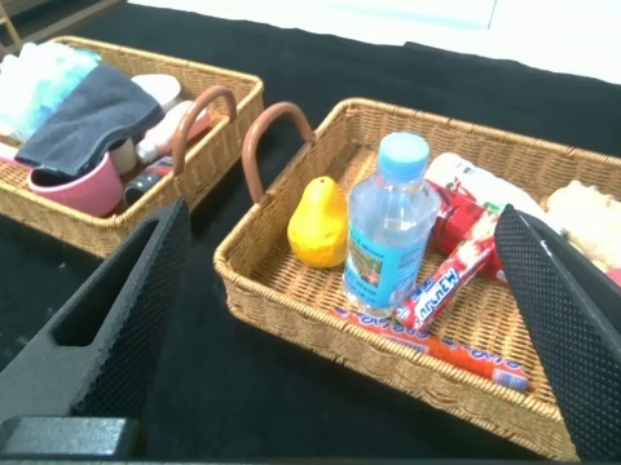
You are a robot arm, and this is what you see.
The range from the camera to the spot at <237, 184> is 53 cm.
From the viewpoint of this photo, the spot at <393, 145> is 28 cm away.
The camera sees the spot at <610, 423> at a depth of 8 cm.
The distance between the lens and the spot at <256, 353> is 38 cm.
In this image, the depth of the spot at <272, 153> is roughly 57 cm.
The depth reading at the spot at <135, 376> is 9 cm.
